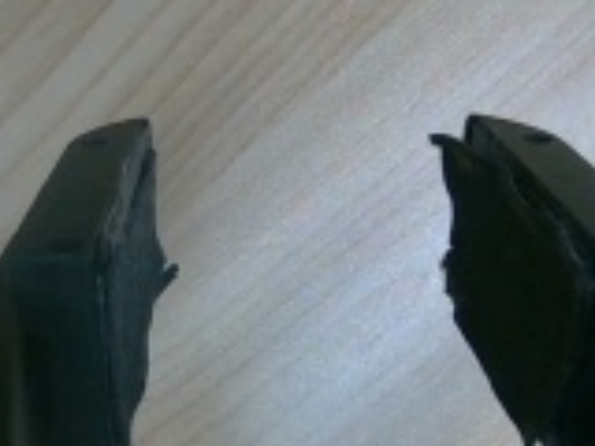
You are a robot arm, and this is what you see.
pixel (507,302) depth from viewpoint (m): 0.097
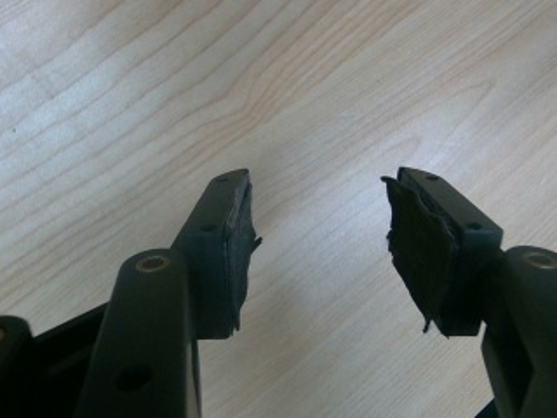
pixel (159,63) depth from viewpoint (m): 0.154
